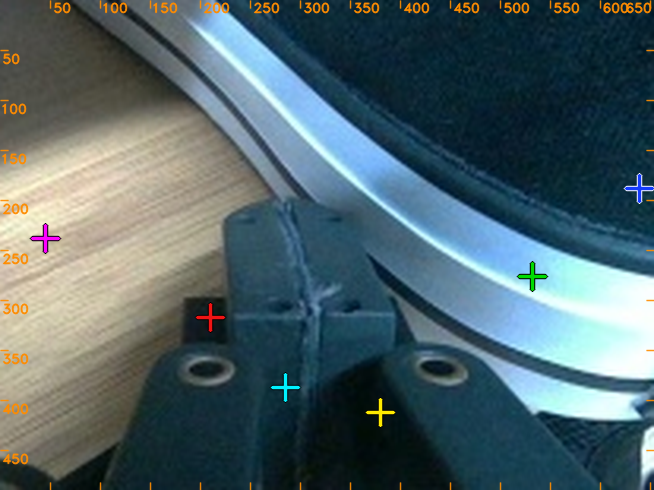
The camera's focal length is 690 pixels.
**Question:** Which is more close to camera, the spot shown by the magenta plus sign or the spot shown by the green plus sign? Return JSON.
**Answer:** {"answer": "spot shown by the green plus sign"}

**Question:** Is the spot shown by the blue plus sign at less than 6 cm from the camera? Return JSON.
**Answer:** {"answer": false}

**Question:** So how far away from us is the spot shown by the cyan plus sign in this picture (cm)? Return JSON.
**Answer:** {"answer_cm": 7.9}

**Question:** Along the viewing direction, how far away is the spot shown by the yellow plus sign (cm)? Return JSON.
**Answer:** {"answer_cm": 7.5}

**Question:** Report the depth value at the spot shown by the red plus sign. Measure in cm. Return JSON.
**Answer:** {"answer_cm": 8.7}

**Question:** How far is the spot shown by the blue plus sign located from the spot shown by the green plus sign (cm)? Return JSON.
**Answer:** {"answer_cm": 1.5}

